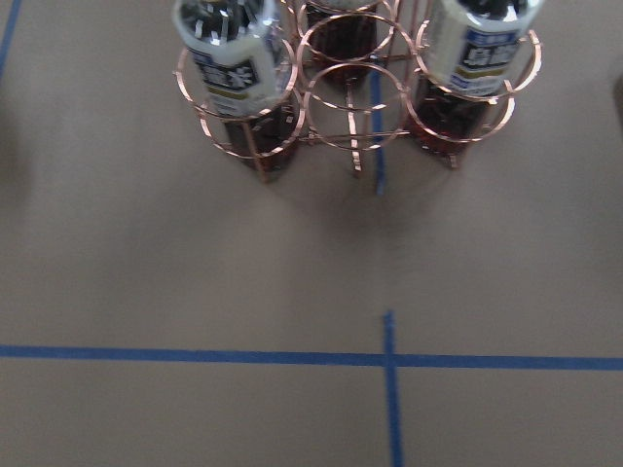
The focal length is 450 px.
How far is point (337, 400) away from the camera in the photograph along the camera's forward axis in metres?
0.366

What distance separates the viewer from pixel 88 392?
0.380m

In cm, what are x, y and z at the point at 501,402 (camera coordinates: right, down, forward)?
(15.0, 13.2, 35.8)

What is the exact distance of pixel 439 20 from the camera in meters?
0.295

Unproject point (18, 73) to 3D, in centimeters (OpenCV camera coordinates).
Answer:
(-31.3, -17.4, 48.0)

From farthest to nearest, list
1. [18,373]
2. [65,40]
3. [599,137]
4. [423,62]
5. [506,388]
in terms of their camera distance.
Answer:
[65,40] > [599,137] > [18,373] > [506,388] > [423,62]

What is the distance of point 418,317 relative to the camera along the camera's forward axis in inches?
15.03

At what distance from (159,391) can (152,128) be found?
0.250 m

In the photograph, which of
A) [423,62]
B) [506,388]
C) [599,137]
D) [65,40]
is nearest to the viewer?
[423,62]

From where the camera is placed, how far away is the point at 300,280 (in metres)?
0.397

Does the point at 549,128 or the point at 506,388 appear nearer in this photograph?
the point at 506,388

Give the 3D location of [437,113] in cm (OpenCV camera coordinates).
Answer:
(10.2, -10.0, 37.0)

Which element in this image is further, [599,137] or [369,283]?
[599,137]

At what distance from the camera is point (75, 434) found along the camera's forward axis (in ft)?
1.218

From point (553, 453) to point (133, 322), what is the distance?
356mm

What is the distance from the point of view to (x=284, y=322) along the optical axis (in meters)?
0.387

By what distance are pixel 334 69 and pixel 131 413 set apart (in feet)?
1.168

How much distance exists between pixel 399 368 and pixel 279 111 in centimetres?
22.7

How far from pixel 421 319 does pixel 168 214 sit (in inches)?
9.69

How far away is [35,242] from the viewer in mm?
422

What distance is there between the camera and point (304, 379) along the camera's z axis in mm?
372

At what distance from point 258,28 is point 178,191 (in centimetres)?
20.3
